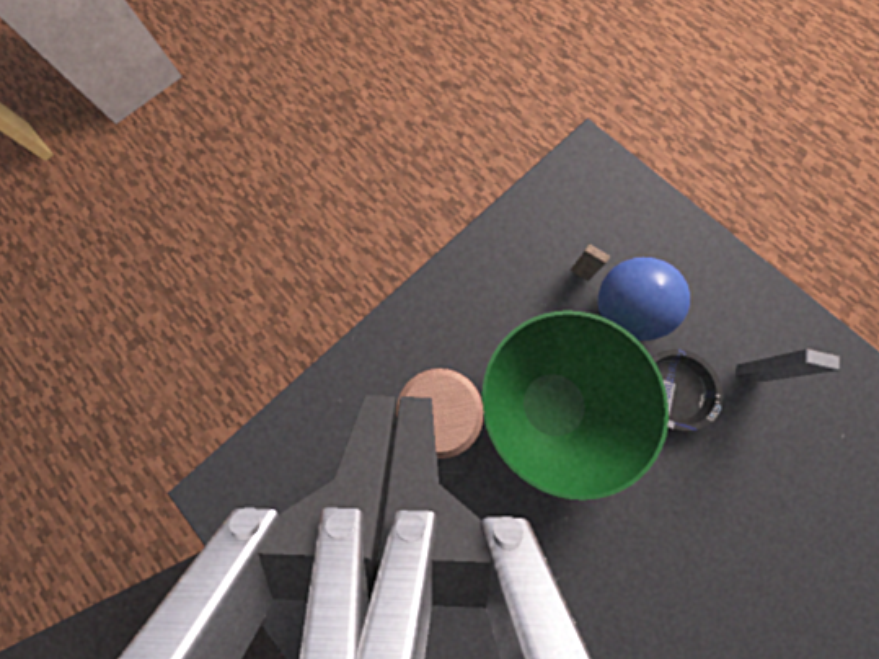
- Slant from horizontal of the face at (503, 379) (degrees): 57°
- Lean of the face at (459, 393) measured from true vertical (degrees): 88°
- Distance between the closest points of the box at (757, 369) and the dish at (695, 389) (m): 0.024 meters
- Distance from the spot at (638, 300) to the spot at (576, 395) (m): 0.100 meters
